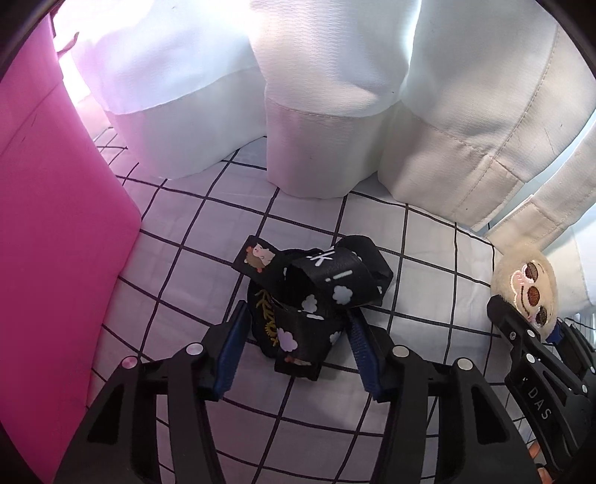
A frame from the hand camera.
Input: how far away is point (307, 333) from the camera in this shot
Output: 10.3 cm
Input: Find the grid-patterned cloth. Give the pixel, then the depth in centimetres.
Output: (428, 261), 14.4 cm
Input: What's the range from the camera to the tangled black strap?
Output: 10.2 cm
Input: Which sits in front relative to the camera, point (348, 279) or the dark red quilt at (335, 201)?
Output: There isn't a dark red quilt in this view.
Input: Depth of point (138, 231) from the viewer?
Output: 14.3 cm
